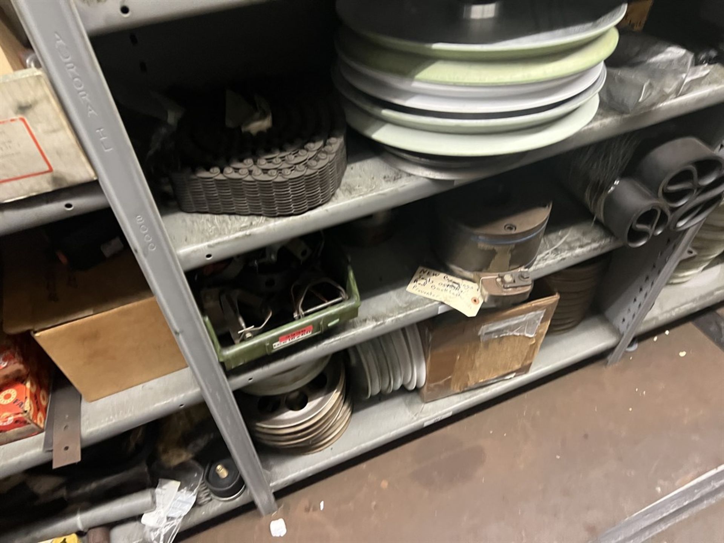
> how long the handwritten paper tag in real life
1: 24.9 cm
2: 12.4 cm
2
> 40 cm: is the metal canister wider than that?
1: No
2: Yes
1
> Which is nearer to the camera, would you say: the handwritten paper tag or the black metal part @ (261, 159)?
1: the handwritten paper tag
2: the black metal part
2
